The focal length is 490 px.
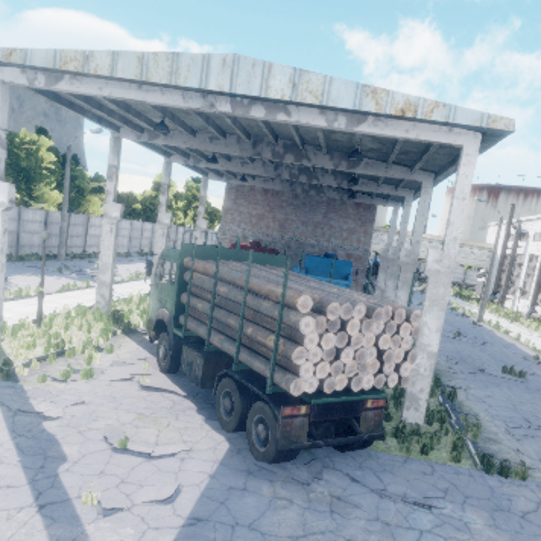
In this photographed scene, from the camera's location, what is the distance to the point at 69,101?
17.7 metres

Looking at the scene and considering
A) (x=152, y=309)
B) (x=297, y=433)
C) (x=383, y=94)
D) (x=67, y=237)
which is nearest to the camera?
(x=297, y=433)

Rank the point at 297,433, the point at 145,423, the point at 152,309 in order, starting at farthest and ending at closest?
the point at 152,309
the point at 145,423
the point at 297,433

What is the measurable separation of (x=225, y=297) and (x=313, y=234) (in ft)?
77.3

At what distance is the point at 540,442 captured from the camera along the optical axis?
42.3 feet

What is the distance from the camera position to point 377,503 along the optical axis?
8576 millimetres

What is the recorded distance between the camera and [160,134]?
20.8 m

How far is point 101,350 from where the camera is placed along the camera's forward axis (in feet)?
53.2

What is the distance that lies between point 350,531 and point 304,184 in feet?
90.3

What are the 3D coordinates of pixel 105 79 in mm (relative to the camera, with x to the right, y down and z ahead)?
(-4425, -5115, 14102)

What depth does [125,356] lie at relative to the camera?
15.9 m

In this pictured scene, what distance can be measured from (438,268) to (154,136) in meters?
13.6

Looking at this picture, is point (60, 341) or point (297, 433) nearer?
point (297, 433)

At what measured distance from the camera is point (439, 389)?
650 inches

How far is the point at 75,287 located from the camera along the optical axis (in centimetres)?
2701

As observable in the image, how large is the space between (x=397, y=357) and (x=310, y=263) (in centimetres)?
1915

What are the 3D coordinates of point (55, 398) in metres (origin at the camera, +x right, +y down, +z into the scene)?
(-5.02, 3.06, 11.54)

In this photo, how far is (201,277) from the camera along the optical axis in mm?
12250

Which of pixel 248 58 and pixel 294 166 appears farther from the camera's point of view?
pixel 294 166

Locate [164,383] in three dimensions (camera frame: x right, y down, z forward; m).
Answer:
(-2.91, 3.20, 13.56)

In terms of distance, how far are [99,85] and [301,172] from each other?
13.7 metres

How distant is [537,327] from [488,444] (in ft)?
107

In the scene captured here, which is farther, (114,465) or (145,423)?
(145,423)
